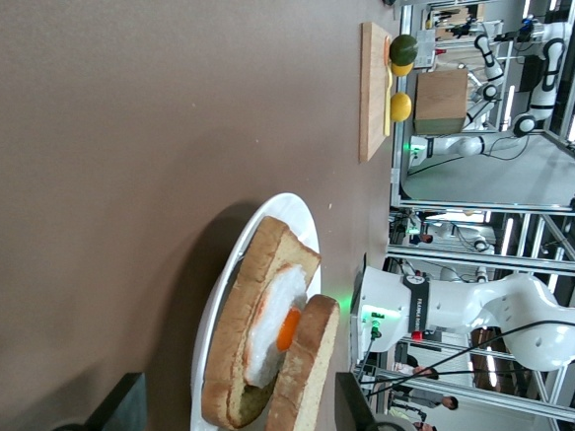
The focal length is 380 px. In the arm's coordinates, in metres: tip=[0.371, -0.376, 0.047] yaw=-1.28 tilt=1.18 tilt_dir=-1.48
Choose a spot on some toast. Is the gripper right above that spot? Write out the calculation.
Toast: at (242, 316)
Going straight down, the gripper lands at: (136, 358)
Gap right in the picture: about 0.061 m
Gap up in the picture: about -0.001 m
Picture right, in the arm's axes = (cos(yaw), sin(yaw)) = (cos(-1.28), sin(-1.28)) = (0.287, -0.958)
Picture up, in the arm's axes = (-sin(yaw), cos(yaw)) = (0.958, 0.287)
Move = gap right * picture right + gap up * picture up = 0.061 * (0.287, -0.958) + (-0.001) * (0.958, 0.287) = (0.017, -0.059) m
New position = tip + move = (0.371, -0.376) + (0.017, -0.059) = (0.388, -0.435) m
Length of the move = sqrt(0.017^2 + (-0.059)^2) = 0.061 m
Lined up (within 0.02 m)? 0.061 >= 0.02, so no
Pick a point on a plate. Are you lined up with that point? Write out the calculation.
Plate: at (204, 344)
Going straight down, the gripper lands at: (136, 358)
Gap right in the picture: about 0.005 m
Gap up in the picture: about 0.013 m
Picture right, in the arm's axes = (cos(yaw), sin(yaw)) = (cos(-1.28), sin(-1.28)) = (0.287, -0.958)
Picture up, in the arm's axes = (-sin(yaw), cos(yaw)) = (0.958, 0.287)
Move = gap right * picture right + gap up * picture up = 0.005 * (0.287, -0.958) + 0.013 * (0.958, 0.287) = (0.014, -0.001) m
New position = tip + move = (0.371, -0.376) + (0.014, -0.001) = (0.385, -0.377) m
Length of the move = sqrt(0.014^2 + (-0.001)^2) = 0.014 m
Lined up (within 0.02 m)? 0.014 < 0.02, so yes
